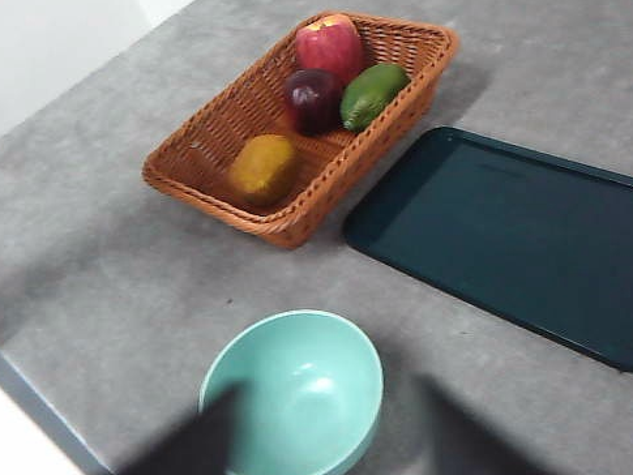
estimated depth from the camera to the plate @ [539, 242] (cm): 45.3
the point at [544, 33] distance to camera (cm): 63.5
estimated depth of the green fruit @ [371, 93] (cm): 54.8
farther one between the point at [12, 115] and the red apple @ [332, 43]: point at [12, 115]
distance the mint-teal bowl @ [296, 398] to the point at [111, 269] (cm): 24.8
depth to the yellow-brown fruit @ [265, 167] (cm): 51.9
